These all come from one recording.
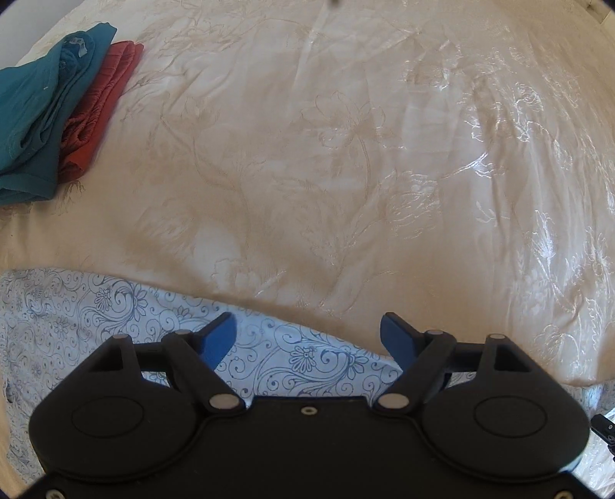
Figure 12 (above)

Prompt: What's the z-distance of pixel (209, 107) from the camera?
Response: About 215mm

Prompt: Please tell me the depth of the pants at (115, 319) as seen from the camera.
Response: About 168mm

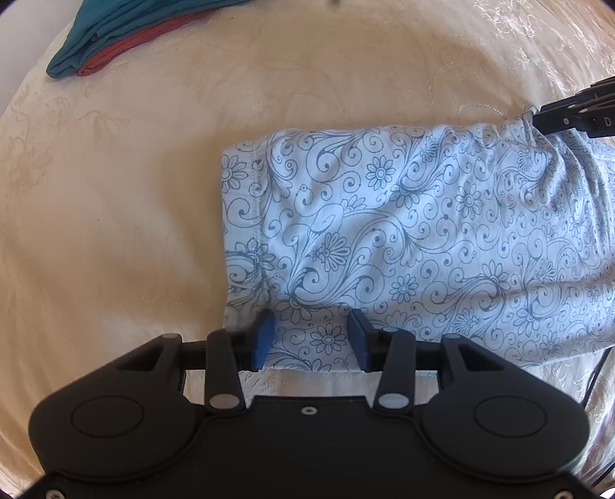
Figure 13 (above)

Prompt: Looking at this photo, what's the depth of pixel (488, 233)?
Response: About 143mm

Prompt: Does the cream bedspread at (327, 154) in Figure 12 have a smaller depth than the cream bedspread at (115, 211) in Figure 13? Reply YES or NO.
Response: NO

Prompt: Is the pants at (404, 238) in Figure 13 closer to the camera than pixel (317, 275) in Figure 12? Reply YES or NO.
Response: YES

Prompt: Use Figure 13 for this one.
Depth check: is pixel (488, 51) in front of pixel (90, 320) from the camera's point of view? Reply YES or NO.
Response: NO

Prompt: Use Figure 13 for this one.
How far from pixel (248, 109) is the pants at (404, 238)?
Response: About 127mm

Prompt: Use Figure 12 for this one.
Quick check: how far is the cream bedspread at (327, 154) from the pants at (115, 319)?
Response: About 198mm

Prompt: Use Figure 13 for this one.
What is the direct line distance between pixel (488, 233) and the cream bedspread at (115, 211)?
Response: About 235mm

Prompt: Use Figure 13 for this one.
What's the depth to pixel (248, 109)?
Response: About 171mm

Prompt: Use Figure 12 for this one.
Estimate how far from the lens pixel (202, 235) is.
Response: About 187mm

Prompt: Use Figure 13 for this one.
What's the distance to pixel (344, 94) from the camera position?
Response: About 168mm

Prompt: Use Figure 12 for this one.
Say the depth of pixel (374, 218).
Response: About 198mm

